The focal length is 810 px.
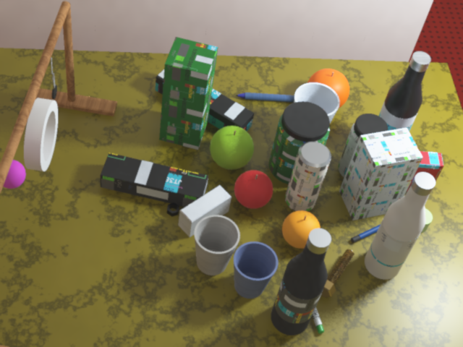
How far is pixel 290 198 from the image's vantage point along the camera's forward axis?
1360mm

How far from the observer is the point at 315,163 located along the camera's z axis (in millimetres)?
1274

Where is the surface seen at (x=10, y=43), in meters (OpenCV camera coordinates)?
(-0.483, -0.285, 1.768)

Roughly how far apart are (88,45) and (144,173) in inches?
21.81

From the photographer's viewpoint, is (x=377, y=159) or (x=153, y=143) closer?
(x=377, y=159)

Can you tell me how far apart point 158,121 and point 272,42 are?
468mm

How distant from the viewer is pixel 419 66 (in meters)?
1.30

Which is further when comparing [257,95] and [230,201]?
[257,95]

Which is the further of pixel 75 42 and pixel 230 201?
pixel 75 42

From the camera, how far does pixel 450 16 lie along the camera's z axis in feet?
9.46

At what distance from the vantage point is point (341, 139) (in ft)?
4.88

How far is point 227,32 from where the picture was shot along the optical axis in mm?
1789

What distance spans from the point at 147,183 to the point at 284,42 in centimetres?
63.7

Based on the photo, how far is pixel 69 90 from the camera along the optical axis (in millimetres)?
1428

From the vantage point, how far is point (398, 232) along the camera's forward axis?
121.2 cm

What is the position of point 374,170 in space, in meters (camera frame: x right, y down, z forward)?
(0.224, -0.005, 1.268)

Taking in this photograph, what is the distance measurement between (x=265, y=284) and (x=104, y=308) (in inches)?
9.75
